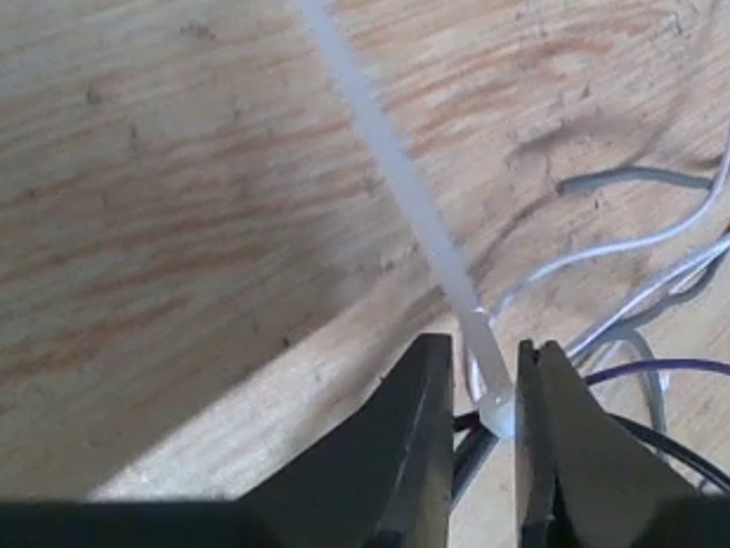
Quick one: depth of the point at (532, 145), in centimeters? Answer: 18 centimeters
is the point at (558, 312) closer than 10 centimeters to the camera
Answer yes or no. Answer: no
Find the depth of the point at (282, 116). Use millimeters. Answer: 144 millimeters
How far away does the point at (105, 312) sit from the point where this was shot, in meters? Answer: 0.13 meters
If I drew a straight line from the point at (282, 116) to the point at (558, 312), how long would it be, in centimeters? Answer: 8 centimeters
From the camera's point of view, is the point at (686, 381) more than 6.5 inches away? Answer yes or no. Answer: yes
